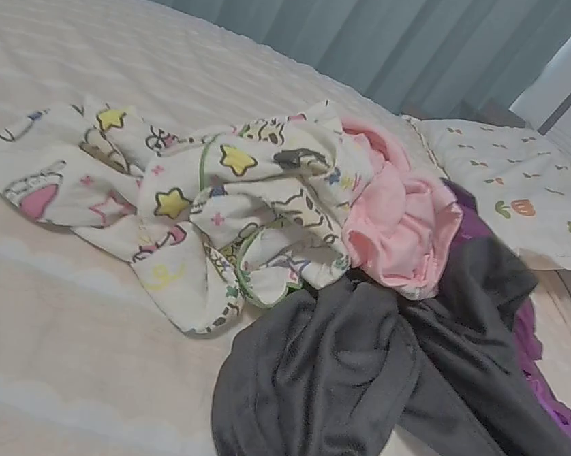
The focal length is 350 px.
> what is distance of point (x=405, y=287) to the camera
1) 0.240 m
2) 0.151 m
1
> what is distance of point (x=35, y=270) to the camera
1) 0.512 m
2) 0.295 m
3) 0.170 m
3
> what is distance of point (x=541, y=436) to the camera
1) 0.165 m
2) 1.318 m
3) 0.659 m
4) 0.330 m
1
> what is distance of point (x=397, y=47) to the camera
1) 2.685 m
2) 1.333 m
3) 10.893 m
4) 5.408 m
2
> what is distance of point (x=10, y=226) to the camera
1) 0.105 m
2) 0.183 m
2
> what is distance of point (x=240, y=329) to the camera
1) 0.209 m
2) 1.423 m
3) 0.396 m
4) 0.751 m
1
